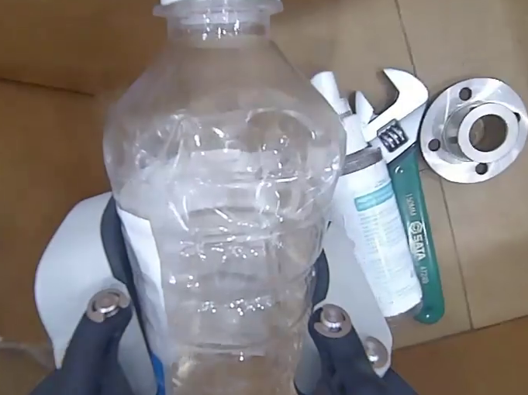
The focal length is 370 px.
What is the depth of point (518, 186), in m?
0.215
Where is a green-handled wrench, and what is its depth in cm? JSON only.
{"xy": [392, 128], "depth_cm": 20.8}
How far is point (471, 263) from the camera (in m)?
0.230
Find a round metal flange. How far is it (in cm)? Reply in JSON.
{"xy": [475, 128], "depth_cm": 20.0}
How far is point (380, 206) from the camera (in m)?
0.194
